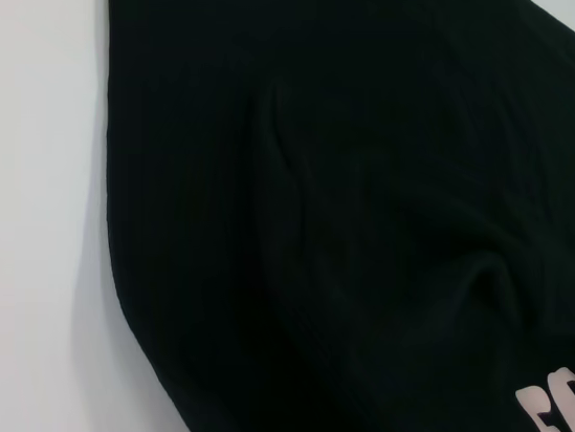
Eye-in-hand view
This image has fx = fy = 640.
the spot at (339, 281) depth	10.5 in
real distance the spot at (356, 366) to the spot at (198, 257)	2.9 in
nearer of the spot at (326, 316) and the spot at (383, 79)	The spot at (326, 316)
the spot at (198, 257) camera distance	9.1 in
